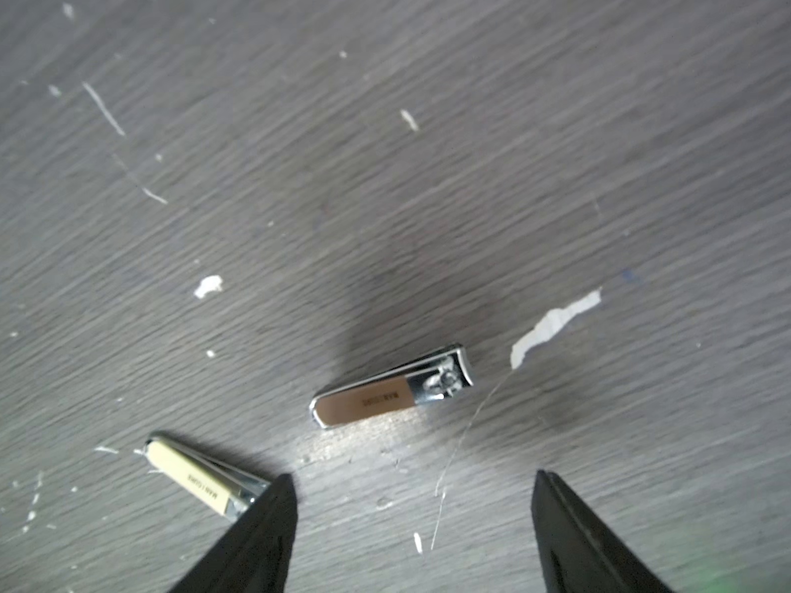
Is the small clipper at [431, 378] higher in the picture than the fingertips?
Yes.

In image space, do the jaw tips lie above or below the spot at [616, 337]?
In the image, the jaw tips are below the spot at [616, 337].

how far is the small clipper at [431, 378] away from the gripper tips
I estimate 0.028 m.

